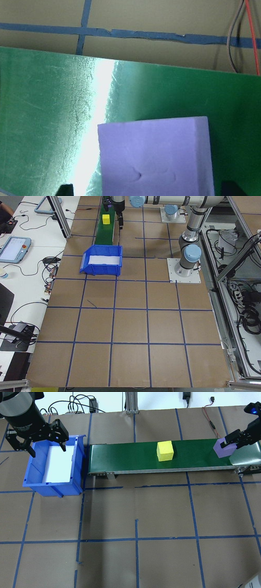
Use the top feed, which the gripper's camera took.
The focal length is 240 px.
Relative to the camera, the purple block at (155, 171) sits at a depth of 13.4 cm.
From where the picture was taken, the spot at pixel (161, 26) is about 26.8 cm away.
From the viewpoint of this photo, the spot at pixel (152, 42) is 27.1 cm away.
The spot at pixel (118, 69) sits 20.2 cm from the camera.
From the viewpoint of this photo, the spot at pixel (194, 55) is 25.2 cm away.
